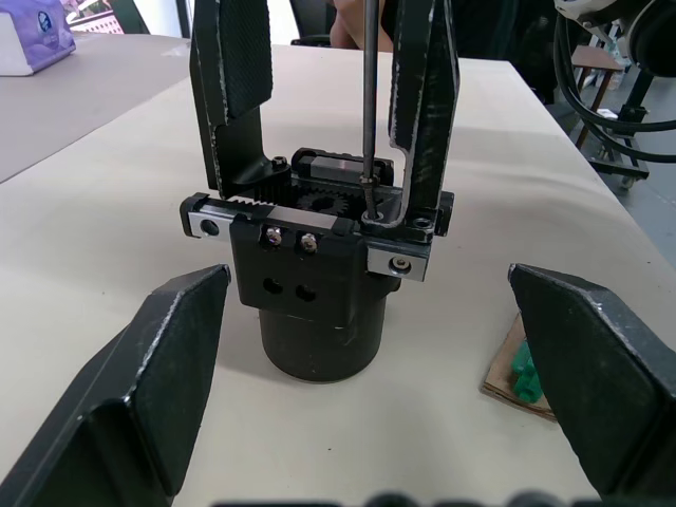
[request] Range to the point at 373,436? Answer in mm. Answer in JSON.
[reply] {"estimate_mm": 135}
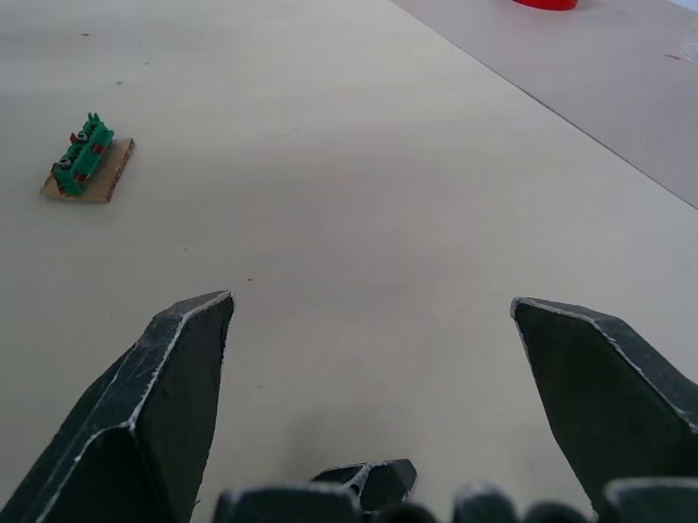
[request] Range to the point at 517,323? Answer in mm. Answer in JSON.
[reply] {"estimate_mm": 103}
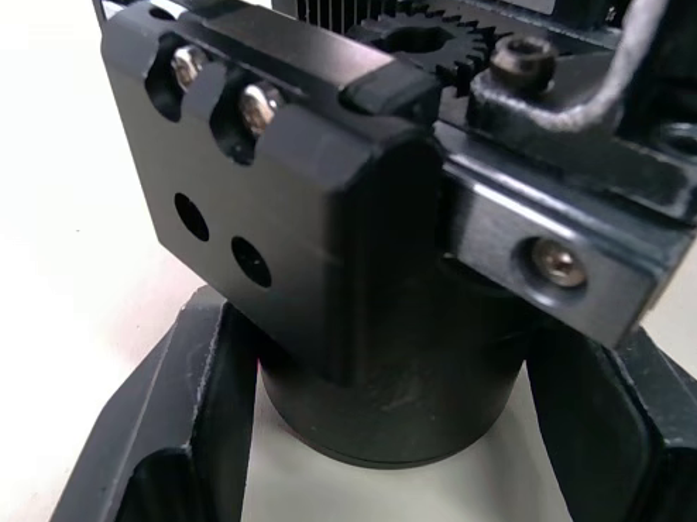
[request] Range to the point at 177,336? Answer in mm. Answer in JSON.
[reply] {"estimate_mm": 70}
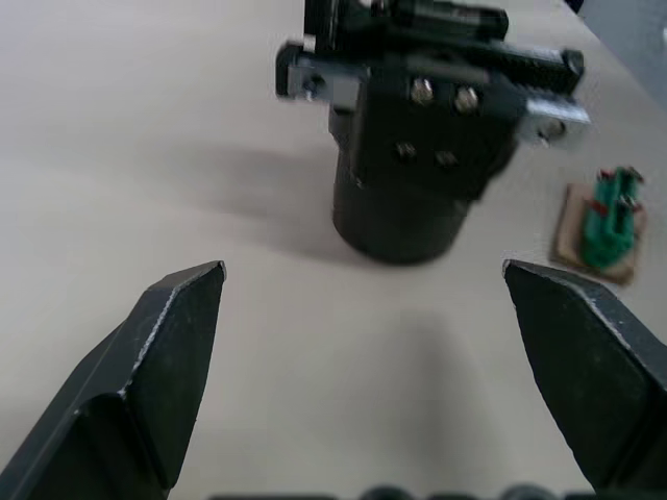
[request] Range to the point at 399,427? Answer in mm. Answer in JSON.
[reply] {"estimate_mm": 105}
